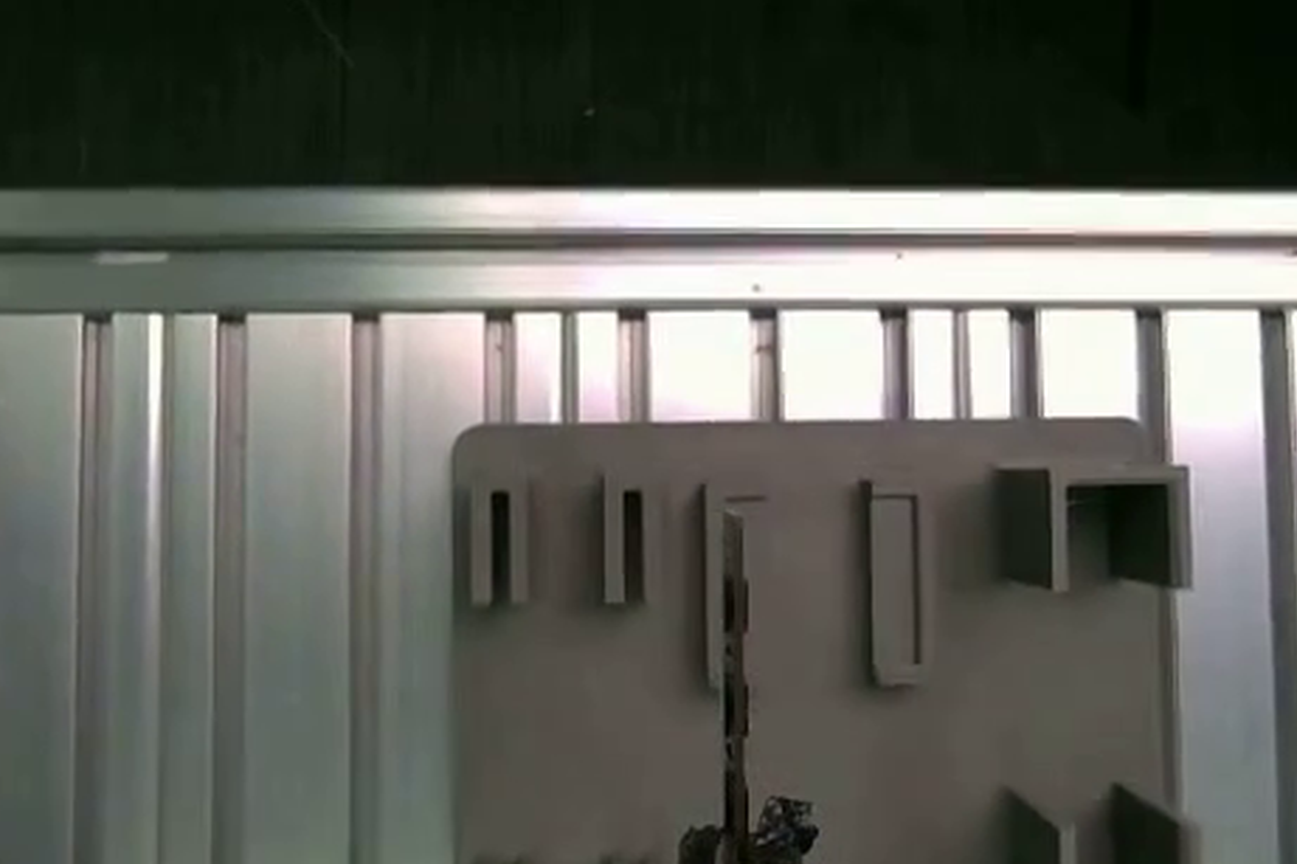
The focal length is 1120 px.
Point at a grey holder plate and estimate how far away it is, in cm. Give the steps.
Position in the image: (960, 617)
Edges: (460, 715), (1172, 707)
Span in pixels = √((1172 − 460)² + (715 − 707)²) = 712 px
Real span ≈ 20.9 cm
Distance from the camera = focal length × real span ÷ span in pixels = 1120 × 20.9 ÷ 712 = 32.9 cm
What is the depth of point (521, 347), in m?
0.33
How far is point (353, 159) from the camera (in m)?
1.13
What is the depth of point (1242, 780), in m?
0.33
